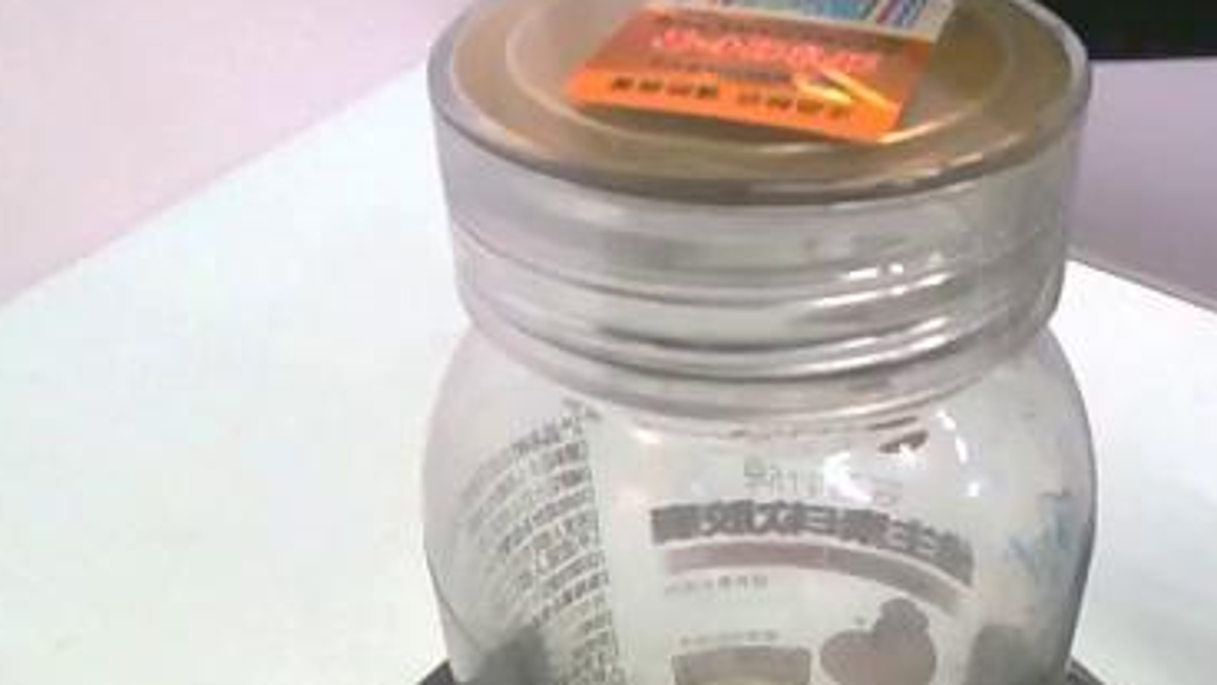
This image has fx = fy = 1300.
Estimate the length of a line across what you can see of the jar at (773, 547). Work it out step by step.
Physical size ≈ 5.3 cm
Edge pixels: (428, 547), (1086, 547)
Size in pixels = 1086 − 428 = 658 px
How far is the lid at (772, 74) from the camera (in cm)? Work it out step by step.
Physical size ≈ 4.3 cm
Edge pixels: (434, 74), (1086, 74)
Size in pixels = 1086 − 434 = 652 px
Distance from the camera = focal length × physical size / size in pixels = 1300 × 4.3 / 652 = 8.6 cm
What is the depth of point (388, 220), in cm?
81.2
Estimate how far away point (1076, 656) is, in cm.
58.5
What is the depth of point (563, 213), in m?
0.077
